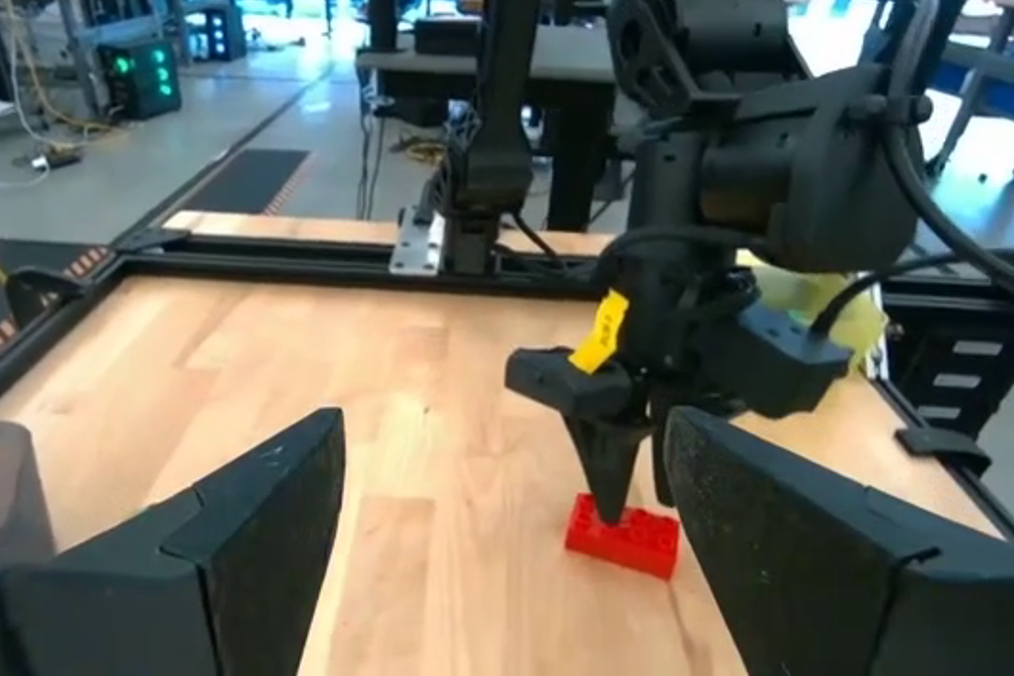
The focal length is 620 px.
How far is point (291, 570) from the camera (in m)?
0.081
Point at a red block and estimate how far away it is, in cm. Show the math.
Location: (638, 543)
Endpoints: (572, 518), (676, 551)
Size in pixels = √((676 - 572)² + (551 - 518)²) = 109 px
True size ≈ 6.1 cm
Depth = focal length × true size / size in pixels = 620 × 6.1 / 109 = 34.7 cm
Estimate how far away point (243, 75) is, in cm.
524.1
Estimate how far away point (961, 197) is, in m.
3.272
